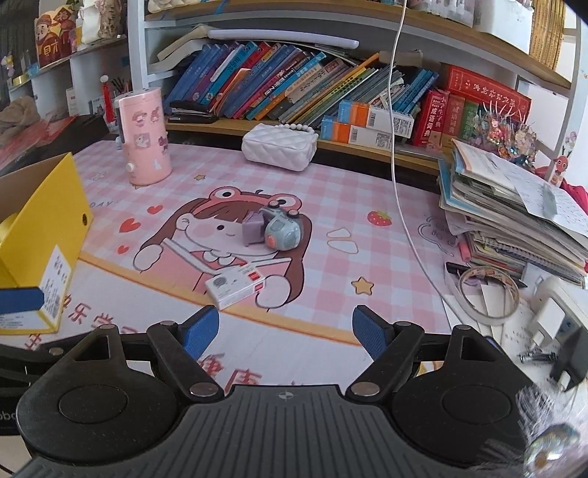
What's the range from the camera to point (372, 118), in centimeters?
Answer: Roughly 45.7 centimeters
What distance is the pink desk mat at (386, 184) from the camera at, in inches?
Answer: Roughly 18.6 inches
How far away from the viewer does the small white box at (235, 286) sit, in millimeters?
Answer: Roughly 263 millimeters
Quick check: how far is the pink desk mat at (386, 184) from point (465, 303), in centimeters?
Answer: Roughly 27.7 centimeters
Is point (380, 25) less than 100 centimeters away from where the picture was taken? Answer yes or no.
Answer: Yes
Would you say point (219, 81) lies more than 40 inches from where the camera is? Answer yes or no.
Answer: No
